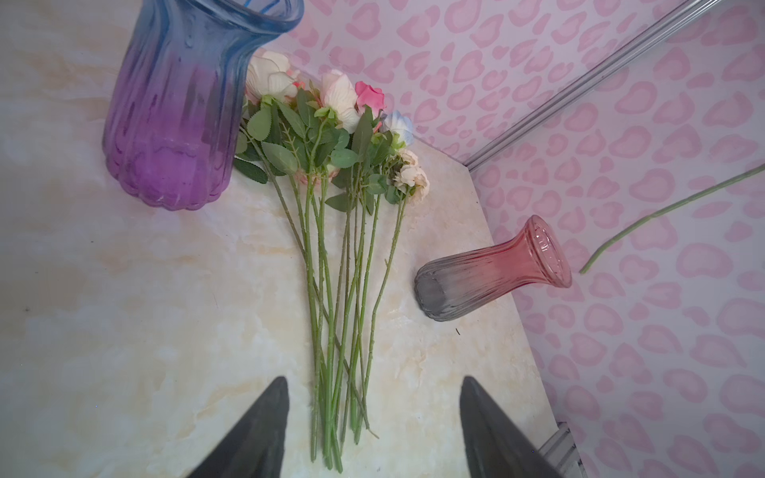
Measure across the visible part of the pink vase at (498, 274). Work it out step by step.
True size: about 22.5 cm
Edge pixels: (422, 309), (560, 247)
Apparent size = sqrt((560 - 422)^2 + (309 - 247)^2) = 151 px
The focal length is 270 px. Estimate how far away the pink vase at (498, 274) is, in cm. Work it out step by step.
Depth = focal length * true size / apparent size = 270 * 22.5 / 151 = 40.2 cm
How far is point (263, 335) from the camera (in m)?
0.29
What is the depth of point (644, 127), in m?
0.62
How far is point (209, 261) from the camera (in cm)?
28.8
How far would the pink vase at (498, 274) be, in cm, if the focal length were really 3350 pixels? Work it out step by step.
Depth = focal length * true size / apparent size = 3350 * 22.5 / 151 = 499.2 cm
